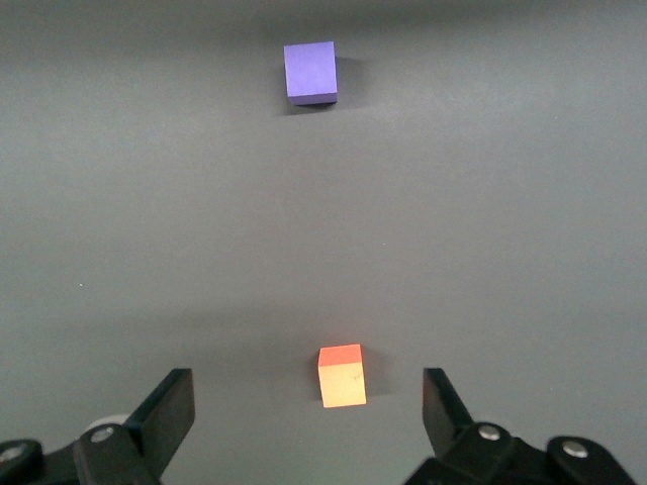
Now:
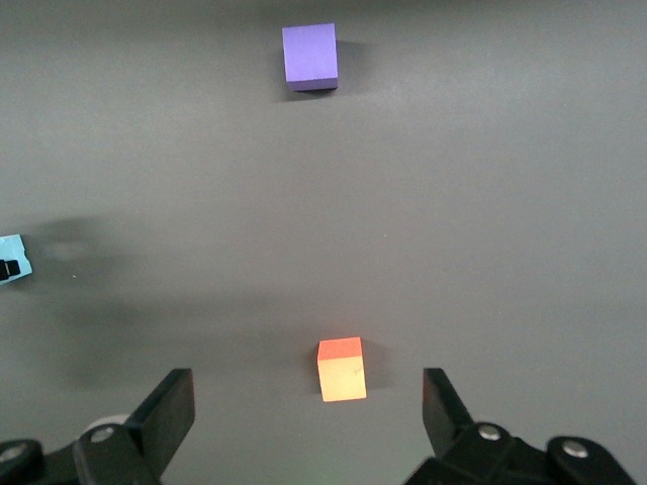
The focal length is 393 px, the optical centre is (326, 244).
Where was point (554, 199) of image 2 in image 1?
[548, 208]
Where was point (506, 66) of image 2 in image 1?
[499, 80]
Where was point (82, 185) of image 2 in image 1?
[90, 196]
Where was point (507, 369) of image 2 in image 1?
[506, 375]
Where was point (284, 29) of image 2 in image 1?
[286, 47]
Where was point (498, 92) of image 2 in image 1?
[492, 105]
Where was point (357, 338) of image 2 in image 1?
[357, 345]
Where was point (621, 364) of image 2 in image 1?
[617, 370]
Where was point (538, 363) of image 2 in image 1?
[535, 369]
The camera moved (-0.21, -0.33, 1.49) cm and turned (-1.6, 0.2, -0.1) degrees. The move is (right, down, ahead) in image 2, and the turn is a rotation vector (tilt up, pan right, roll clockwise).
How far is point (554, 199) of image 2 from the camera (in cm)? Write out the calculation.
Same point in image 1: (548, 208)
Lens distortion: small
Corrected for the turn = (548, 208) rotated by (1.6, -0.2, 0.1) degrees = (547, 197)
Parallax in x = 547 - 554 = -7 px, too small to triangulate
Estimated depth: about 53.4 cm
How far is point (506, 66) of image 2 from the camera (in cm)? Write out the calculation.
Same point in image 1: (499, 80)
Lens distortion: small
Corrected for the turn = (499, 80) rotated by (1.6, -0.2, 0.1) degrees = (500, 68)
Parallax in x = 500 - 506 = -6 px, too small to triangulate
Estimated depth: about 50.5 cm
